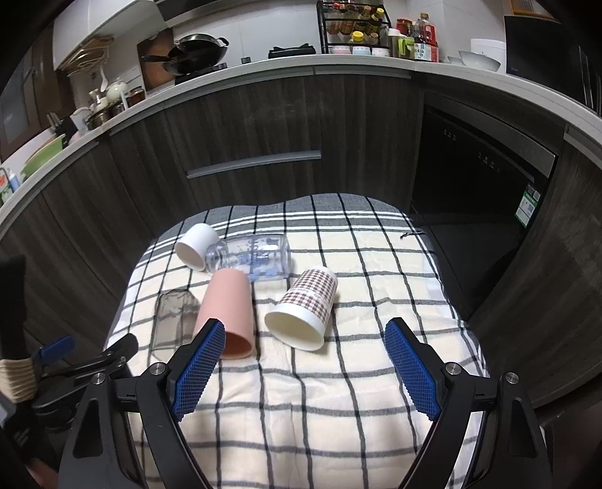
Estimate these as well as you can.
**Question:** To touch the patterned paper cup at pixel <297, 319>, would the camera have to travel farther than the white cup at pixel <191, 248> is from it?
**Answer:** No

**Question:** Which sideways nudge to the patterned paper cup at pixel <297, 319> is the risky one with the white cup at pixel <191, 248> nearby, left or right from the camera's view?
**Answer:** Left

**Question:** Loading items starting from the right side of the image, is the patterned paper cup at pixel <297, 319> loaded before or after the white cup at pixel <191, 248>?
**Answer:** Before

